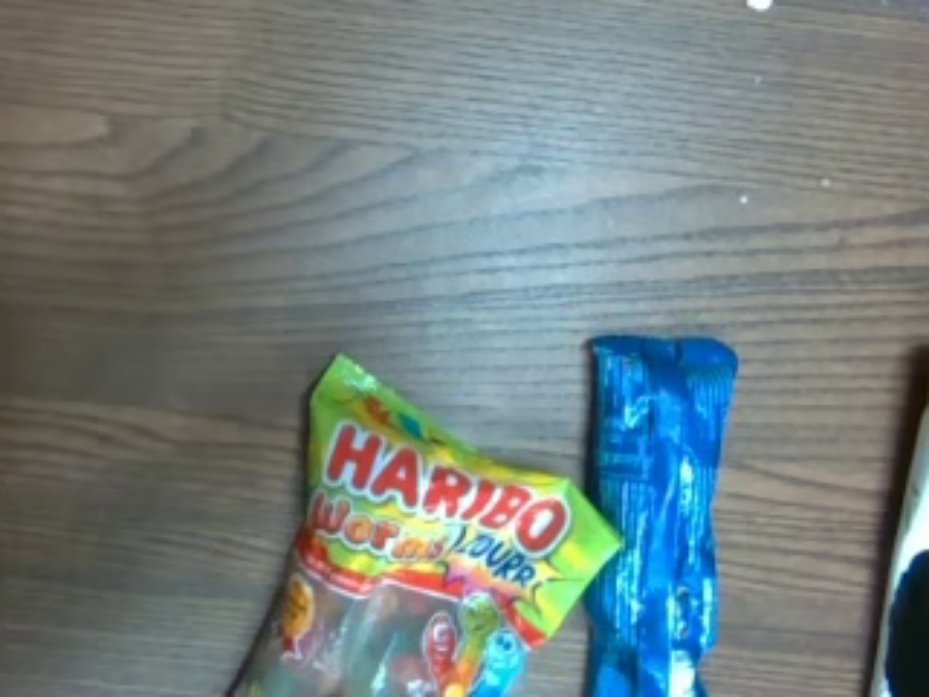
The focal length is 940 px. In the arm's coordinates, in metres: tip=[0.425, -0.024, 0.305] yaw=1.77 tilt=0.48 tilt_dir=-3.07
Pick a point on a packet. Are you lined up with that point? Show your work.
Packet: pixel (455, 545)
Where the gripper would land: (327, 364)
Gap right in the picture ≈ 0.051 m
Gap up in the picture ≈ -0.070 m
Picture right, in the arm's axes = (cos(yaw), sin(yaw)) = (cos(1.77), sin(1.77)) = (-0.198, 0.980)
Picture up, in the arm's axes = (-sin(yaw), cos(yaw)) = (-0.980, -0.198)
Move = gap right · picture right + gap up · picture up = 0.051 · (-0.198, 0.980) + (-0.070) · (-0.980, -0.198) = (0.059, 0.064) m
New position = tip + move = (0.425, -0.024) + (0.059, 0.064) = (0.484, 0.040) m
Distance to move = √(0.059² + 0.064²) = 0.087 m
Lined up (within 0.02 m)? 0.087 ≥ 0.02, so no
